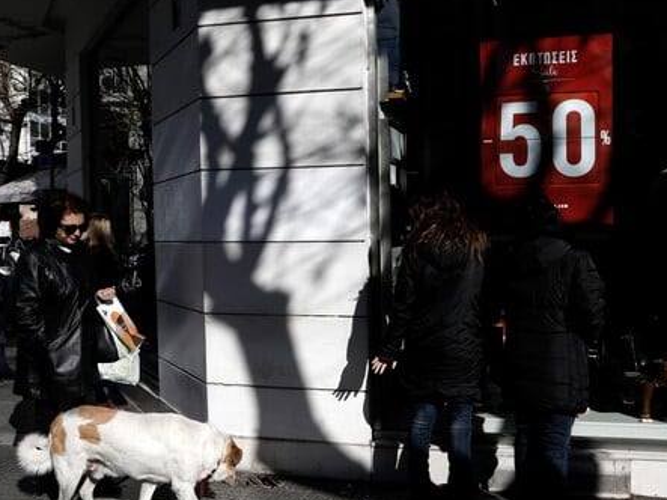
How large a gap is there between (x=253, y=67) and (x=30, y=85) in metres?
20.7

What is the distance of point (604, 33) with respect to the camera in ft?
18.3

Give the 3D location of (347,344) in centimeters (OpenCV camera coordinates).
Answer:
(9, 65, 549)

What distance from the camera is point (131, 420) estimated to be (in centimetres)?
443

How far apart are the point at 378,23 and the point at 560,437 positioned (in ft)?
10.1

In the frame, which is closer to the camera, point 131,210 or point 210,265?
point 210,265

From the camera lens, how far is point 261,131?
568cm

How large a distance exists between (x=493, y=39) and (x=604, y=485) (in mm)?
3168

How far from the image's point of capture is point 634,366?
5973 millimetres

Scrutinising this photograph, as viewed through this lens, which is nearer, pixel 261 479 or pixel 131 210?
pixel 261 479

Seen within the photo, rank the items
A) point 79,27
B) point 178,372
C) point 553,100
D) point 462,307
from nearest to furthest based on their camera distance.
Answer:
point 462,307 < point 553,100 < point 178,372 < point 79,27

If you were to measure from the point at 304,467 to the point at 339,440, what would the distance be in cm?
33

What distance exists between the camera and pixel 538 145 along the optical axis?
5524mm

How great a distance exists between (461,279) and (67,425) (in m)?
2.38

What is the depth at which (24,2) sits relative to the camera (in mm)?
10592

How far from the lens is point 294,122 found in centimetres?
559

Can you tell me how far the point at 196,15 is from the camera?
5.84 meters

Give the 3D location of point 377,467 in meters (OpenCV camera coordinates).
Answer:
(0.30, 1.49, 5.43)

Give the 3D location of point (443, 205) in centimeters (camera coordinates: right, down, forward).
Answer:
(65, -26, 473)

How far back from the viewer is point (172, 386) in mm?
6766

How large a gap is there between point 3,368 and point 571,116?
727 cm

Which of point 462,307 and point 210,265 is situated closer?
point 462,307

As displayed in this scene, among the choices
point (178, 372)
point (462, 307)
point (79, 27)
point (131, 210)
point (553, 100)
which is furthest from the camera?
point (79, 27)
